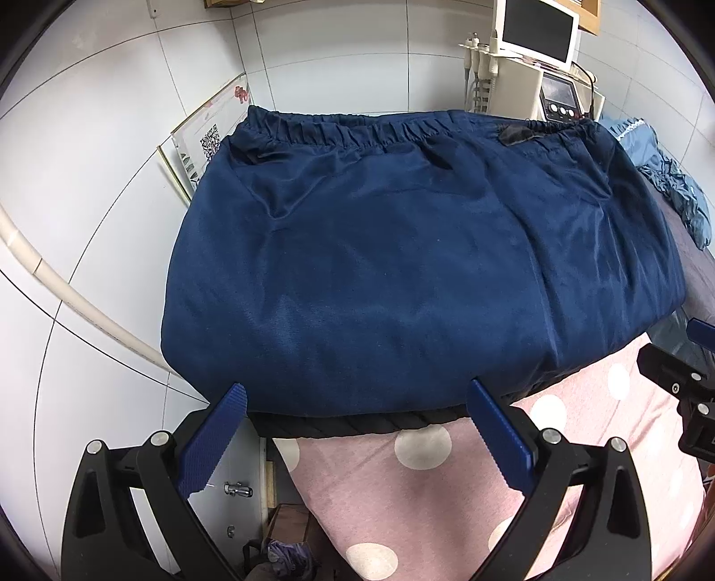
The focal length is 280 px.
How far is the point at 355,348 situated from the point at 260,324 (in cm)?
5.8

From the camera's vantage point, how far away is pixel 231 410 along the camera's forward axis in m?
0.096

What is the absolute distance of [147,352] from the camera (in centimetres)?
41.8

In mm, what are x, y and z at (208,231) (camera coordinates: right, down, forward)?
(-111, -54, 181)

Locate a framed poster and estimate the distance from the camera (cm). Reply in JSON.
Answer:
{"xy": [206, 139], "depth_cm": 58.2}

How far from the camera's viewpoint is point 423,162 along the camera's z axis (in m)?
0.217

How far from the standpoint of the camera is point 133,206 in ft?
1.278

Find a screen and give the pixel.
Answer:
(538, 30)

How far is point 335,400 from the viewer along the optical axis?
167 millimetres

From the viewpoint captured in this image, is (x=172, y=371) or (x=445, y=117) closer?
(x=445, y=117)

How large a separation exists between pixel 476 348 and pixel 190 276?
0.637 feet

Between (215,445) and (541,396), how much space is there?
0.409 metres

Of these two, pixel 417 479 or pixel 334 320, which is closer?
pixel 334 320

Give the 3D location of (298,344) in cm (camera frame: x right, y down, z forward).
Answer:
(-3.3, 2.4, 15.6)

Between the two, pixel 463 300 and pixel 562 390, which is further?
pixel 562 390

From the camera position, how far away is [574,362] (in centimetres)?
16.3

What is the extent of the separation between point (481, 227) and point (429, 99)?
47.61 inches

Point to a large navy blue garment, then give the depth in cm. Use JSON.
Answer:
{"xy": [416, 250], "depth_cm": 17.4}

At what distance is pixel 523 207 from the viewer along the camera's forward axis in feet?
0.623

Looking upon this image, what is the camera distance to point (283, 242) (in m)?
0.190
